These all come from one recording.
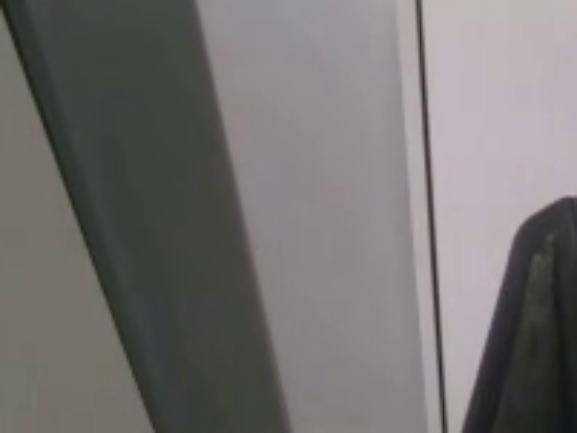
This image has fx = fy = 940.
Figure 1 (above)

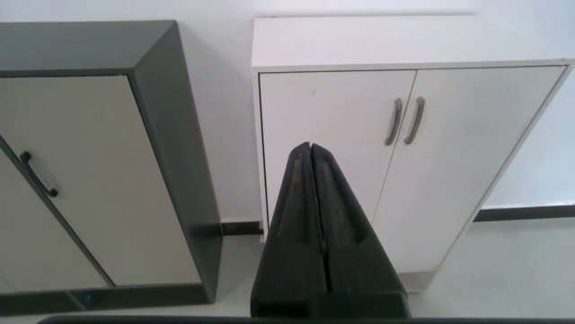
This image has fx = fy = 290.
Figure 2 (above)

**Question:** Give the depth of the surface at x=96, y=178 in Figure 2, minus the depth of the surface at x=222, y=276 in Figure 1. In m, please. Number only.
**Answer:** -0.236

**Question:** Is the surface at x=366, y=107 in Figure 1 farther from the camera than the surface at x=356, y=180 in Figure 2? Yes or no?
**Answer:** yes

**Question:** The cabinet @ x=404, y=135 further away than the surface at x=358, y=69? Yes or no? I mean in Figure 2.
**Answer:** yes

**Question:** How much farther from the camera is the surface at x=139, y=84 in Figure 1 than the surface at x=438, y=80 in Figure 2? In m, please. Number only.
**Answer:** 0.156

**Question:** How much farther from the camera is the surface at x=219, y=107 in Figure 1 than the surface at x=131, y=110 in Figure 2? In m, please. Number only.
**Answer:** 0.323

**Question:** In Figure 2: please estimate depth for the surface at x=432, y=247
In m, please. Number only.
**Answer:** 0.751

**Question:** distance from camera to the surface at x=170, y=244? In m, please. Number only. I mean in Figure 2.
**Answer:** 0.668

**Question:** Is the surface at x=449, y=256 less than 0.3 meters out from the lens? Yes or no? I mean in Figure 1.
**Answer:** no

